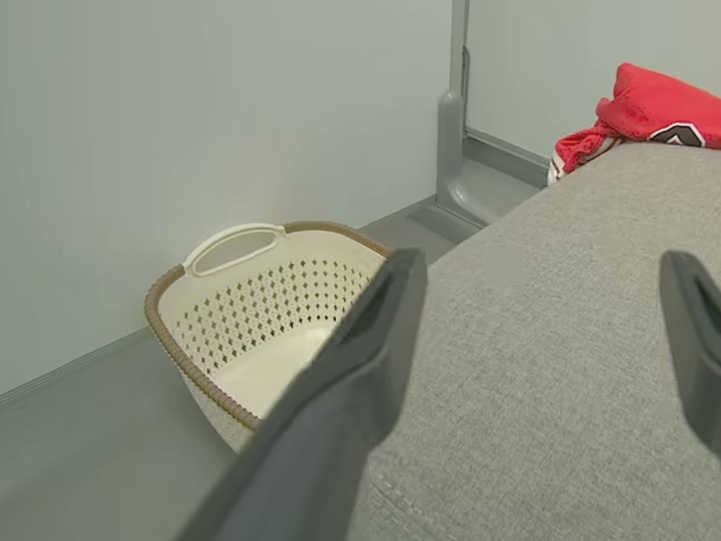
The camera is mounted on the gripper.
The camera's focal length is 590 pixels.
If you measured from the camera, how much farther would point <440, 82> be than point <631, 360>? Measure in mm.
570mm.
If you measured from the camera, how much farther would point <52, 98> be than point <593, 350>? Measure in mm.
291mm.
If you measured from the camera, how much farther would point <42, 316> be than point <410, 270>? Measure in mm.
547mm.
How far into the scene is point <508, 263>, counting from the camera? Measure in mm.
341mm.
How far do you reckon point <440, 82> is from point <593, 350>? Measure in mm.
641mm.
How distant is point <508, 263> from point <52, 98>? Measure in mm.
428mm.
